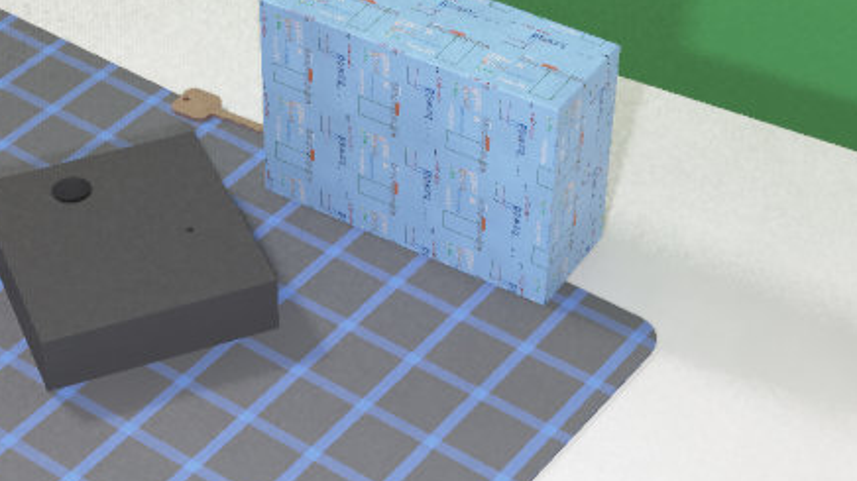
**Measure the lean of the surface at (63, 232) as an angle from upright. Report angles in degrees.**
90

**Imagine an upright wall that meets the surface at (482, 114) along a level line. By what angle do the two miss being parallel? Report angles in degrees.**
0

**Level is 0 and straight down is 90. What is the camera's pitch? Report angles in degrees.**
41

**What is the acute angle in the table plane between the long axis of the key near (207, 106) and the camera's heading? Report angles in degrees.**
61

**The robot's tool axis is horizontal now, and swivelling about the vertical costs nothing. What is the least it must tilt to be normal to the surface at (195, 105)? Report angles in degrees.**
88

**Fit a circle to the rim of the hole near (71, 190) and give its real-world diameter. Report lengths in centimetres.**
2.1

